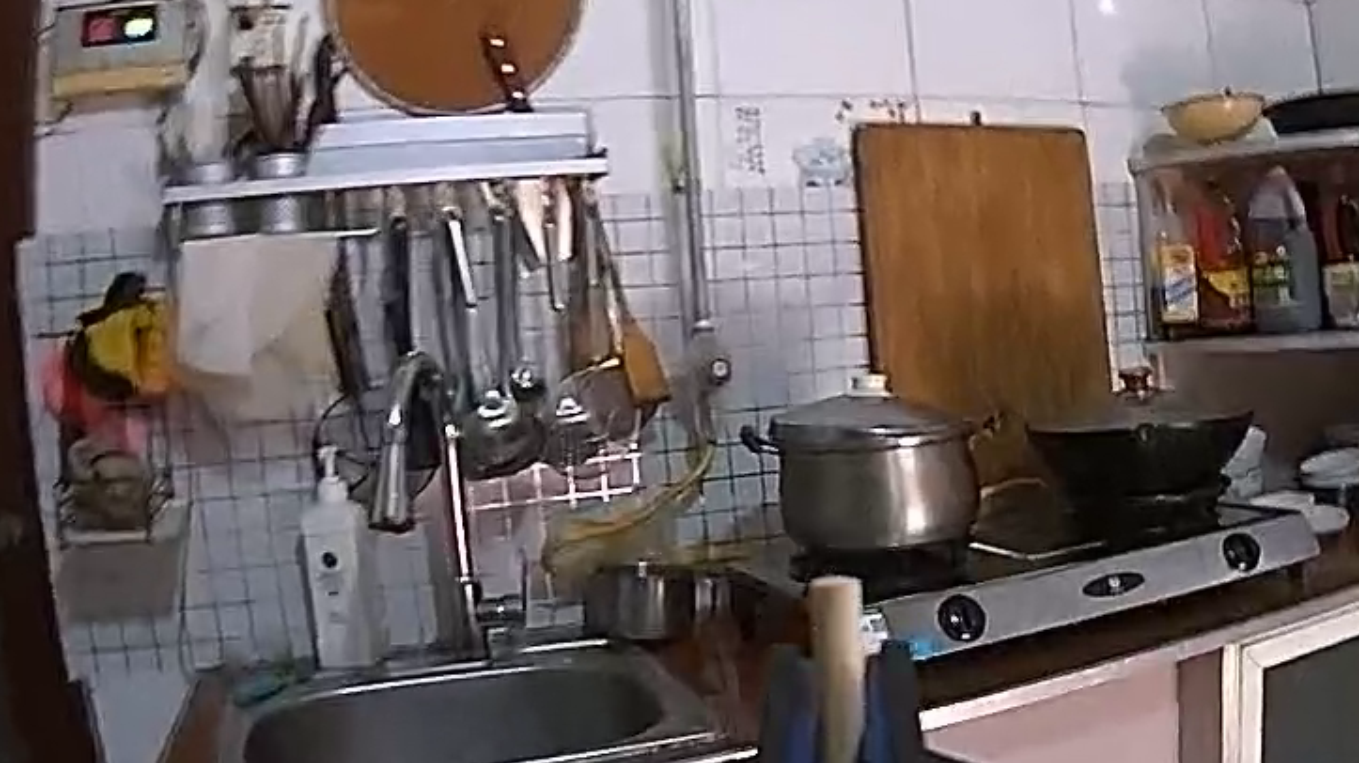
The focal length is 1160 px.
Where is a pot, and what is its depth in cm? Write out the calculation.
Location: (874, 474)
Opposite edges: (778, 476), (970, 453)
Apparent span = √((970 − 778)² + (476 − 453)²) = 193 px
Real span ≈ 23.0 cm
Distance = focal length × real span / apparent span = 1160 × 23.0 / 193 = 138.2 cm
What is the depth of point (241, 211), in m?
1.321
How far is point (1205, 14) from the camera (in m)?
2.075
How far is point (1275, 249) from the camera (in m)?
1.875
